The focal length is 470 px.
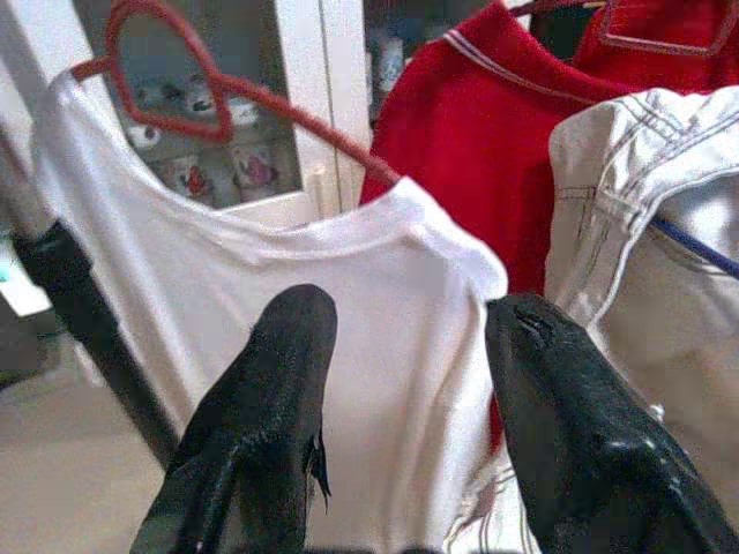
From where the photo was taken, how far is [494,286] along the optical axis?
0.752ft

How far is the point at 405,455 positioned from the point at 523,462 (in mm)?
251

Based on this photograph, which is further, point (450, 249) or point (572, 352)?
point (450, 249)

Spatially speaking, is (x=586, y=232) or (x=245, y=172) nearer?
(x=586, y=232)

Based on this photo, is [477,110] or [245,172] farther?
[245,172]

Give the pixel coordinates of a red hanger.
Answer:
(174, 70)

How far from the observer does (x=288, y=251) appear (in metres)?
0.263

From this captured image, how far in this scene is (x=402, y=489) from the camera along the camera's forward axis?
329 mm

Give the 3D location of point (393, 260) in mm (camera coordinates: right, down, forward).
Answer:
(10, -9, 242)

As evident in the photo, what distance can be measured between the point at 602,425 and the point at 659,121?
238 millimetres

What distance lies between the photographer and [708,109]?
0.235 meters

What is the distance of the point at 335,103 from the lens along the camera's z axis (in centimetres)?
77.1

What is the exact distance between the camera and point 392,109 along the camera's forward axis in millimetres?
419

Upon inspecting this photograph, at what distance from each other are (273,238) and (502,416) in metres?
0.192

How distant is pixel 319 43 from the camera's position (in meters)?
0.703

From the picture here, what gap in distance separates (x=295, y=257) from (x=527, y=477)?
0.668 ft

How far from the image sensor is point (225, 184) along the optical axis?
86.1 centimetres

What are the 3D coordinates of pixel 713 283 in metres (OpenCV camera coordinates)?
(0.186, 0.003, 0.255)
